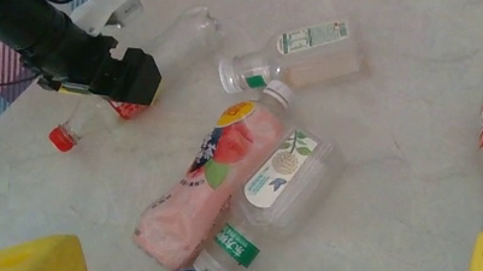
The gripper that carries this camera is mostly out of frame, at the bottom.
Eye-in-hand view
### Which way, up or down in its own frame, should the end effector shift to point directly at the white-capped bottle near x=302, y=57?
The gripper should go down.

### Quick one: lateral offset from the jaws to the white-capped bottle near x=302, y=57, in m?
Best guess: 0.032 metres to the right.

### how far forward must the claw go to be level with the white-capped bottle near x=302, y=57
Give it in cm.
That'd be 39.1 centimetres.

